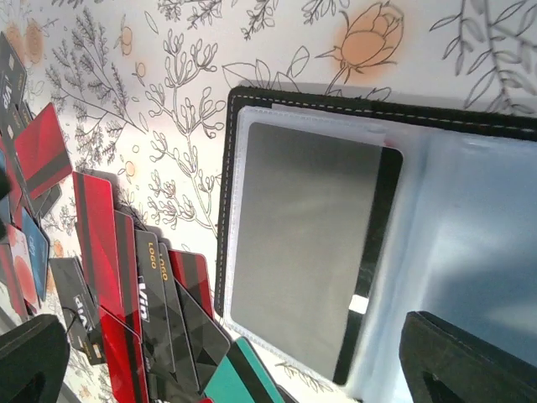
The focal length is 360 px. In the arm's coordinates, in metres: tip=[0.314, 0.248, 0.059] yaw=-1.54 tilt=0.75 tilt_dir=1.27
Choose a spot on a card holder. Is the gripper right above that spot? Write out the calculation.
Card holder: at (325, 269)
Spot straight below the gripper: (316, 282)
Offset right in the image ≈ 0.003 m
Offset up in the image ≈ 0.006 m
Image right, in the arm's axes = (cos(yaw), sin(yaw)) = (cos(-1.54), sin(-1.54)) = (0.031, -1.000)
Image up, in the arm's axes = (-sin(yaw), cos(yaw)) = (1.000, 0.031)
Move = offset right * image right + offset up * image up = 0.003 * (0.031, -1.000) + 0.006 * (1.000, 0.031) = (0.006, -0.003) m
Target = tip + move = (0.314, 0.248) + (0.006, -0.003) = (0.320, 0.245) m
Distance to move = sqrt(0.006^2 + (-0.003)^2) = 0.007 m
Lined up (within 0.02 m)? 0.007 < 0.02, so yes
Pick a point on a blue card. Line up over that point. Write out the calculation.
Blue card: at (36, 238)
Spot straight below the gripper: (316, 282)
Offset right in the image ≈ -0.290 m
Offset up in the image ≈ -0.045 m (as if seen from straight overhead; perspective puts the point's pixel above the landing spot)
Image right, in the arm's axes = (cos(yaw), sin(yaw)) = (cos(-1.54), sin(-1.54)) = (0.031, -1.000)
Image up, in the arm's axes = (-sin(yaw), cos(yaw)) = (1.000, 0.031)
Move = offset right * image right + offset up * image up = -0.290 * (0.031, -1.000) + (-0.045) * (1.000, 0.031) = (-0.054, 0.289) m
Target = tip + move = (0.314, 0.248) + (-0.054, 0.289) = (0.260, 0.537) m
Distance to move = sqrt((-0.054)^2 + 0.289^2) = 0.294 m
Already lined up (within 0.02 m)? 0.294 >= 0.02, so no
